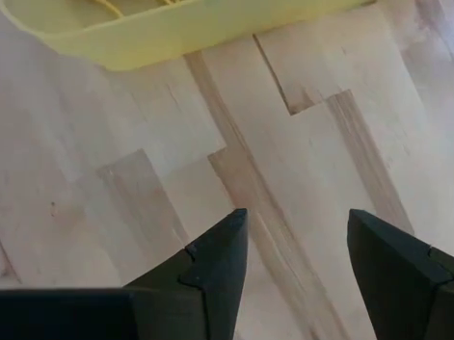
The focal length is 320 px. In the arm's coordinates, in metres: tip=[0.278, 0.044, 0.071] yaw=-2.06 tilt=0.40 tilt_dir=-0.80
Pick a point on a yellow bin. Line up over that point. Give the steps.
Yellow bin: at (158, 29)
Spot straight below the gripper: (273, 205)
Offset right in the picture: about -0.057 m
Offset up in the picture: about 0.082 m
Picture right, in the arm's axes = (cos(yaw), sin(yaw)) = (cos(-2.06), sin(-2.06)) = (-0.470, -0.883)
Picture up, in the arm's axes = (-sin(yaw), cos(yaw)) = (0.883, -0.470)
Move = offset right * picture right + offset up * picture up = -0.057 * (-0.470, -0.883) + 0.082 * (0.883, -0.470) = (0.099, 0.012) m
New position = tip + move = (0.278, 0.044) + (0.099, 0.012) = (0.377, 0.056) m
Distance to move = sqrt(0.099^2 + 0.012^2) = 0.100 m
Already lined up (within 0.02 m)? 0.100 >= 0.02, so no
